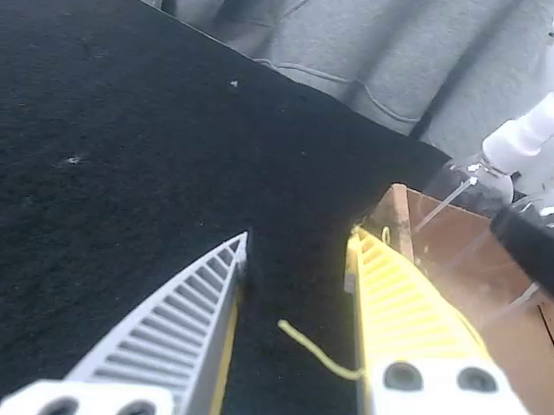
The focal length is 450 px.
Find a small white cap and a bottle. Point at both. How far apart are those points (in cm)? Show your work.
Small white cap: pixel (516, 142), depth ≈ 23.0 cm
Bottle: pixel (474, 183), depth ≈ 25.0 cm
Difference across the image ≈ 2.5 cm
Depth difference = 25.0 - 23.0 = 2.0 cm
Straight-line distance = sqrt(difference across the image^2 + depth difference^2) = sqrt(2.5^2 + 2.0^2) = 3.2 cm
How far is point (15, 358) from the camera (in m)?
0.172
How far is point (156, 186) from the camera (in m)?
0.264
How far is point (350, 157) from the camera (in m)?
0.371
